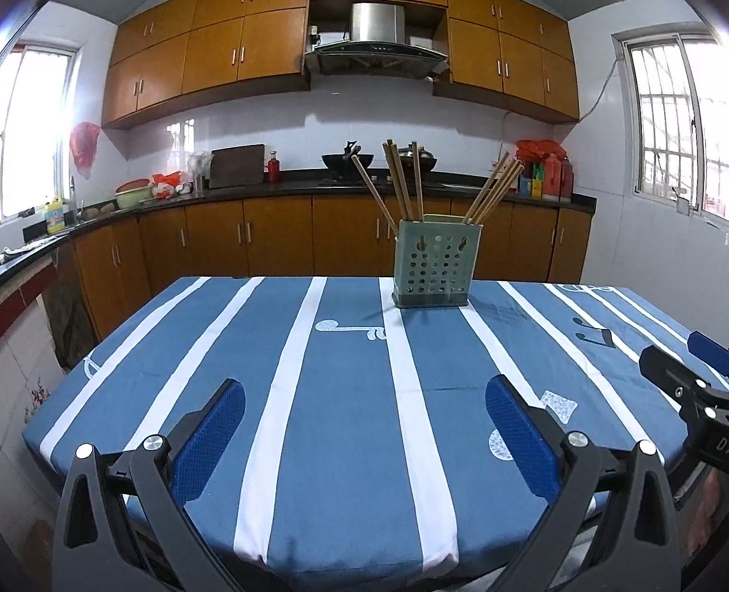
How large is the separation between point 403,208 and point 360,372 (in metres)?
0.234

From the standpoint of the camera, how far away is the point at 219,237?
1495mm

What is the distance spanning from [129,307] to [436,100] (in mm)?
2524

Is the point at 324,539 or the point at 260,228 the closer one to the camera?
the point at 324,539

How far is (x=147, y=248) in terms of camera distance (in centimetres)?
146.0

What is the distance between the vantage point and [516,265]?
1.715 meters

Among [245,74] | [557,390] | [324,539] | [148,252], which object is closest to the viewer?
[324,539]

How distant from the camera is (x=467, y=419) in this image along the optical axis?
255 mm

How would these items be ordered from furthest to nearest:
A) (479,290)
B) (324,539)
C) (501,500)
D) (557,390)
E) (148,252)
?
(148,252) → (479,290) → (557,390) → (501,500) → (324,539)

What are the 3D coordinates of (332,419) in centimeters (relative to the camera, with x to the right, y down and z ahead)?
(-3.1, 11.6, 25.7)

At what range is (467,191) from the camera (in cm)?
154.7

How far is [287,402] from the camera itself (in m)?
0.273

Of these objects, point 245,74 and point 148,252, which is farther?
point 148,252

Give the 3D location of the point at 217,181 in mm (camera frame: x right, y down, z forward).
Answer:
(-1077, -837, 1810)

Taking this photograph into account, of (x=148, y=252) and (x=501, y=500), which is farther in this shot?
(x=148, y=252)

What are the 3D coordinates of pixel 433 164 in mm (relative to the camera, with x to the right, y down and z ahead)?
(433, -827, 1668)

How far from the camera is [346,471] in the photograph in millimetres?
203

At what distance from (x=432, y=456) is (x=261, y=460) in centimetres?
14.5

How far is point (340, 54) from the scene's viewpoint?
127.4 centimetres

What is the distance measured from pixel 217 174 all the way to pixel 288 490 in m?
2.168

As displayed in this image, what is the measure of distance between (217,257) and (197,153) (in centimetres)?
93.1

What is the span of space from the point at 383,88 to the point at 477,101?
72.2 centimetres

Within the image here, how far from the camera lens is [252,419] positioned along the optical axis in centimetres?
24.6
